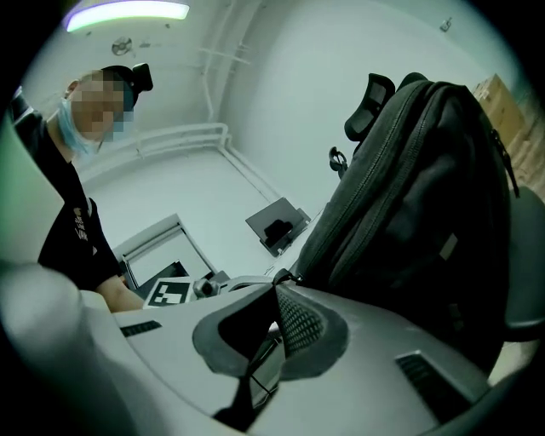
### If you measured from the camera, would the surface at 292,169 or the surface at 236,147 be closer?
That would be the surface at 292,169.

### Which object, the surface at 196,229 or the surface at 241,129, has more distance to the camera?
The farther one is the surface at 241,129.

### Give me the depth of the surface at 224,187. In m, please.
It's about 1.7 metres away.

